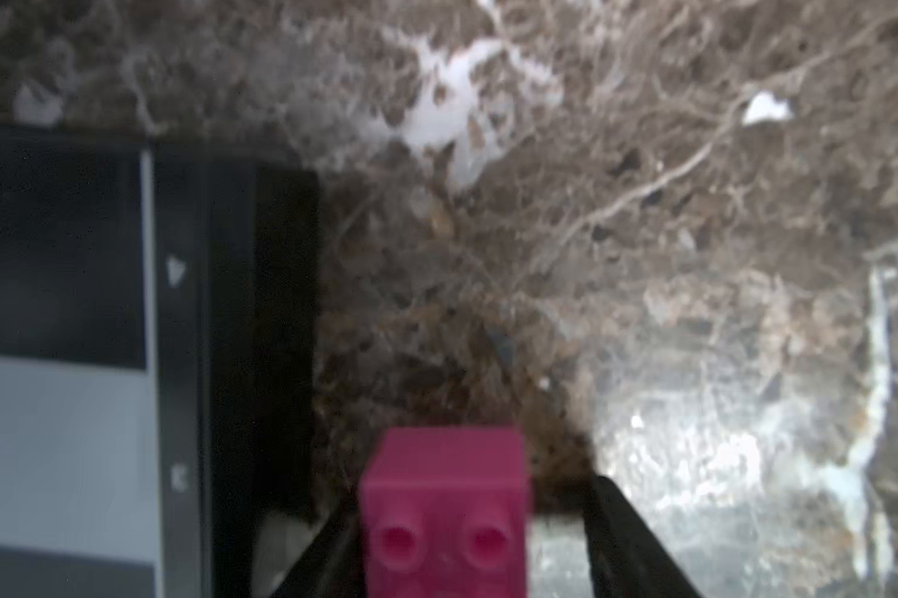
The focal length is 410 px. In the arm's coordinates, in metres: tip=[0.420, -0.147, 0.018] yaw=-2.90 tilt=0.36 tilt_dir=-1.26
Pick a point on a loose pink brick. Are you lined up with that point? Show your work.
Loose pink brick: at (448, 531)
Going straight down, the gripper lands at: (476, 495)
Gap right in the picture ≈ -0.005 m
Gap up in the picture ≈ 0.005 m (measured in the arm's xy plane; from this camera angle, the point appears below the landing spot)
Picture right, in the arm's axes = (cos(yaw), sin(yaw)) = (cos(-2.90), sin(-2.90)) = (-0.971, -0.239)
Picture up, in the arm's axes = (-sin(yaw), cos(yaw)) = (0.239, -0.971)
Move = gap right × picture right + gap up × picture up = -0.005 × (-0.971, -0.239) + 0.005 × (0.239, -0.971) = (0.006, -0.004) m
New position = tip + move = (0.420, -0.147) + (0.006, -0.004) = (0.426, -0.151) m
Distance to move = √(0.006² + (-0.004)²) = 0.007 m
Lined up (within 0.02 m)? 0.007 < 0.02, so yes
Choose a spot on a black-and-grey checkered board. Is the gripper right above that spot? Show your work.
Black-and-grey checkered board: at (28, 352)
Going straight down, the gripper lands at: (476, 495)
Gap right in the picture ≈ -0.071 m
Gap up in the picture ≈ 0.040 m
Picture right, in the arm's axes = (cos(yaw), sin(yaw)) = (cos(-2.90), sin(-2.90)) = (-0.971, -0.239)
Picture up, in the arm's axes = (-sin(yaw), cos(yaw)) = (0.239, -0.971)
Move = gap right × picture right + gap up × picture up = -0.071 × (-0.971, -0.239) + 0.040 × (0.239, -0.971) = (0.079, -0.022) m
New position = tip + move = (0.420, -0.147) + (0.079, -0.022) = (0.499, -0.169) m
Distance to move = √(0.079² + (-0.022)²) = 0.082 m
Lined up (within 0.02 m)? 0.082 ≥ 0.02, so no
